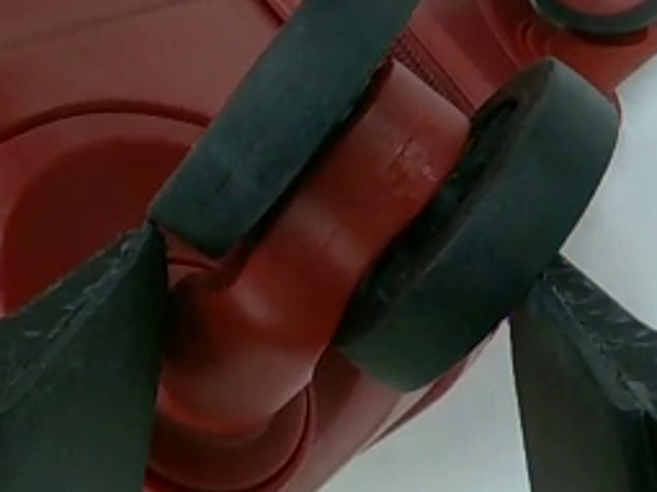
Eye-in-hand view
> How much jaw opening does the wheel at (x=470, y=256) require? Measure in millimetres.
16 millimetres
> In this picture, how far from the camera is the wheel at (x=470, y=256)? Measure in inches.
4.8 inches
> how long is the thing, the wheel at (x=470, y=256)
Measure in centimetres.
4.7 centimetres
